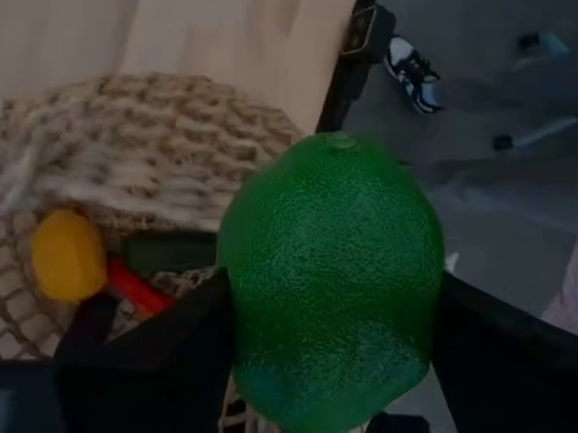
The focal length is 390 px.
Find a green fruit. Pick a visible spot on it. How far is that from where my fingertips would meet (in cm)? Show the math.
Where the fingertips would meet: pixel (330, 288), depth: about 11.0 cm
Green fruit: pixel (330, 248), depth: about 8.4 cm
Forward = object depth - fingertip depth = 8.4 - 11.0 = -2.6 cm
Right of the fingertips: about -0.2 cm
Down from the fingertips: about -1.3 cm
Straight-line distance = sqrt(forward^2 + right^2 + down^2) = sqrt((-2.6)^2 + (-0.2)^2 + (-1.3)^2) = 2.9 cm
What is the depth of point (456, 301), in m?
0.083
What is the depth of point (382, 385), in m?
0.092
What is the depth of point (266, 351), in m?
0.090
